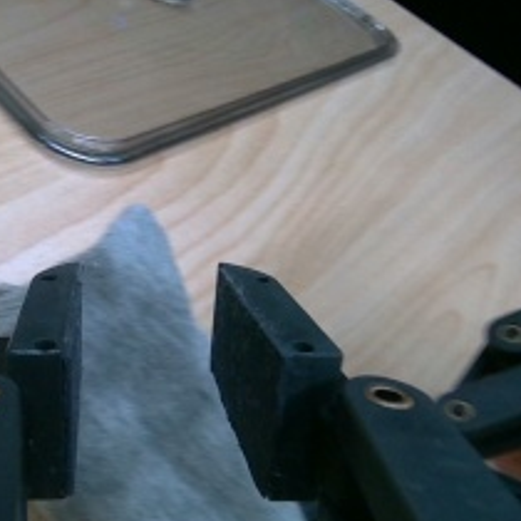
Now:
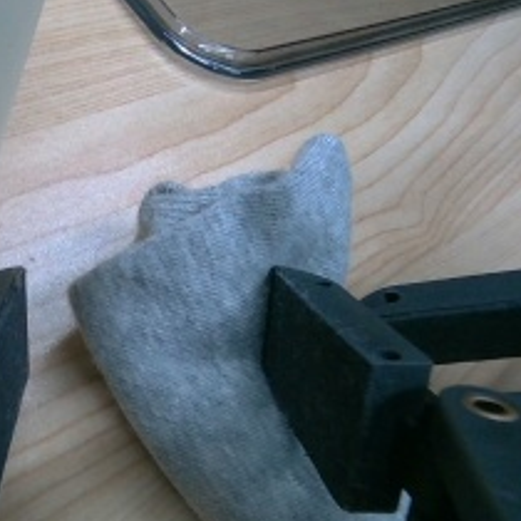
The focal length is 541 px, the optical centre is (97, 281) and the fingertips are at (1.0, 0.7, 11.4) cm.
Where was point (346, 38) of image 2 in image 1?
[205, 117]
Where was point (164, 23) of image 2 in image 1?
[38, 125]
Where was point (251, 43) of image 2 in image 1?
[120, 132]
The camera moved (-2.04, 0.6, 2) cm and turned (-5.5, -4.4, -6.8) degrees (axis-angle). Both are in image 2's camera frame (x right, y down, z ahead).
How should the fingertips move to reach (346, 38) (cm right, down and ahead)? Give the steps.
In image 1: (205, 117)
Lens distortion: small
Without the rotation = (205, 117) rotated by (5.5, 4.4, 6.8) degrees = (276, 72)
Parallax in x = 276 − 346 = -70 px
Pixels from centre = 276 − 97 = 179 px
Depth = (focal length × move right − pixels from centre × move ahead) / parallax = (541 × (-2.04) − 179 × 2) / (-70) = (-1103.64 − 358) / (-70) = -1461.64 / (-70) = 20.9 cm
Right of the camera = (x − centre x) × depth / focal length = (346 − 97) × 20.9 / 541 = 9.6 cm
Down from the camera = (y − centre y) × depth / focal length = (38 − 281) × 20.9 / 541 = -9.4 cm
Offset = (right, down, depth) − fingertips = (9.6, -9.4, 20.9) − (1.0, 0.7, 11.4) = (8.6, -10.1, 9.5) cm
Would closing now pinch that exact spot? no
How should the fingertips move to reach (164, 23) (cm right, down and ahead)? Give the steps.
In image 1: (38, 125)
Lens distortion: small
Without the rotation = (38, 125) rotated by (5.5, 4.4, 6.8) degrees = (101, 64)
Parallax in x = 101 − 164 = -63 px
Pixels from centre = 101 − 97 = 4 px
Depth = (focal length × move right − pixels from centre × move ahead) / parallax = (541 × (-2.04) − 4 × 2) / (-63) = (-1103.64 − 8) / (-63) = -1111.64 / (-63) = 17.6 cm
Right of the camera = (x − centre x) × depth / focal length = (164 − 97) × 17.6 / 541 = 2.2 cm
Down from the camera = (y − centre y) × depth / focal length = (23 − 281) × 17.6 / 541 = -8.4 cm
Offset = (right, down, depth) − fingertips = (2.2, -8.4, 17.6) − (1.0, 0.7, 11.4) = (1.2, -9.1, 6.2) cm
Would closing now pinch that exact spot? no
